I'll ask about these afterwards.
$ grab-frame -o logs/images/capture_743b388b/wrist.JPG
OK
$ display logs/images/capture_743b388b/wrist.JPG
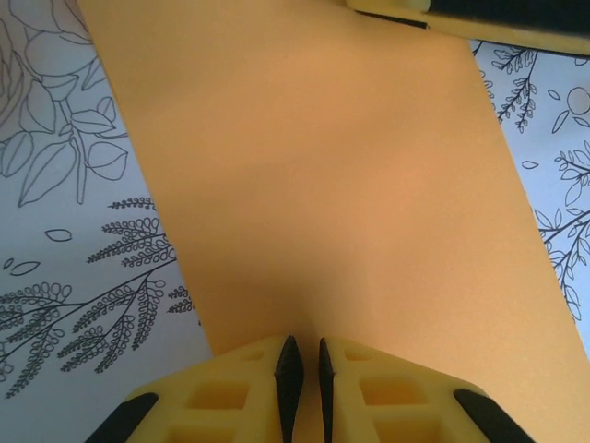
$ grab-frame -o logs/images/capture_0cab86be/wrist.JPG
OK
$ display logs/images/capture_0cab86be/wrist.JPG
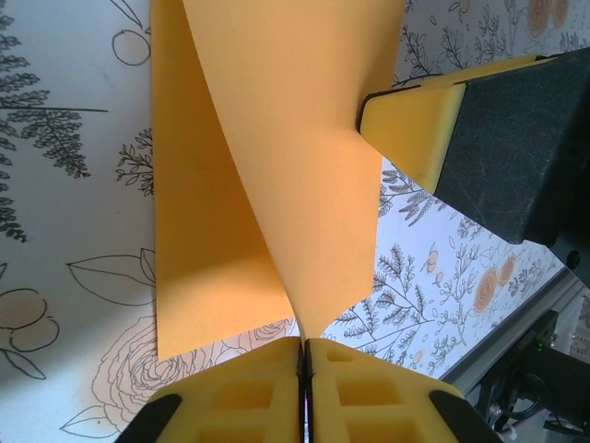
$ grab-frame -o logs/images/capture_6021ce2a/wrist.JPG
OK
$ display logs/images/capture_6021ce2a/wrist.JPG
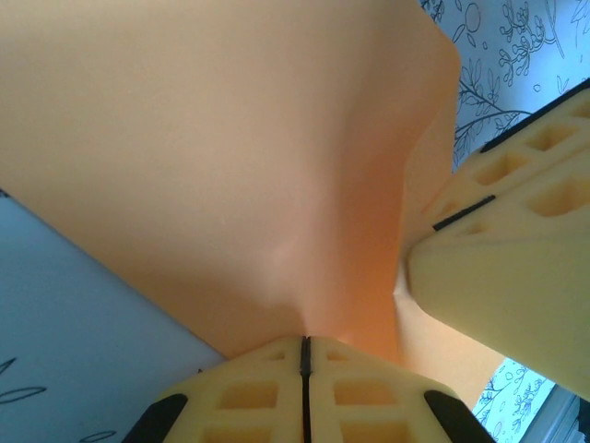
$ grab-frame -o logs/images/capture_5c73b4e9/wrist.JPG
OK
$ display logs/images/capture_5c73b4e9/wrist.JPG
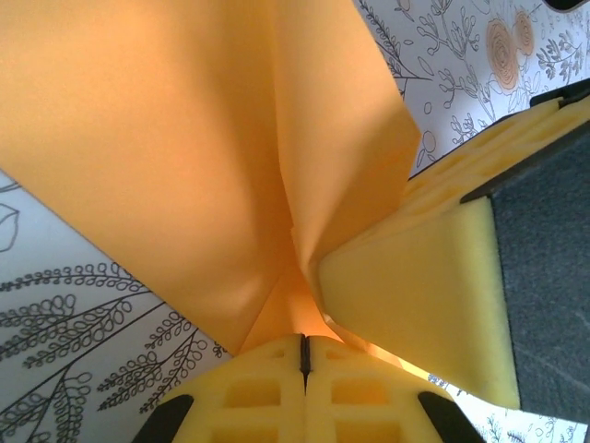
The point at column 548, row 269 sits 53 millimetres from the camera.
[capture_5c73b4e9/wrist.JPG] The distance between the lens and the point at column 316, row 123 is 74 millimetres.
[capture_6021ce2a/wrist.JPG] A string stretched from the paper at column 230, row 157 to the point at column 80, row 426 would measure 58 millimetres.
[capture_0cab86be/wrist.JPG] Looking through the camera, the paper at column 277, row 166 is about 121 millimetres away.
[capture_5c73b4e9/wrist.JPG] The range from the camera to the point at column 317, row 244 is 81 millimetres.
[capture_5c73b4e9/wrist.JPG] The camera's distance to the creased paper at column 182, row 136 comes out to 82 millimetres.
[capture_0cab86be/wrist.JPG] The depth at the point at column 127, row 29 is 84 millimetres.
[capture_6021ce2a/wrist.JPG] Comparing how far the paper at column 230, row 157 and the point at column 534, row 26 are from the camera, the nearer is the paper at column 230, row 157.
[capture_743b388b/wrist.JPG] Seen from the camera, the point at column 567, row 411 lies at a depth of 109 millimetres.
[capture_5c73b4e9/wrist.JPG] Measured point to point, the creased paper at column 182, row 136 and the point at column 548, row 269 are 74 millimetres apart.
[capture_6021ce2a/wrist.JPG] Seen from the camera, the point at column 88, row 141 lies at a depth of 59 millimetres.
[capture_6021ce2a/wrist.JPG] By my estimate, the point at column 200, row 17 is 66 millimetres from the camera.
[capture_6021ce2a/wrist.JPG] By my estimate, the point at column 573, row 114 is 79 millimetres from the camera.
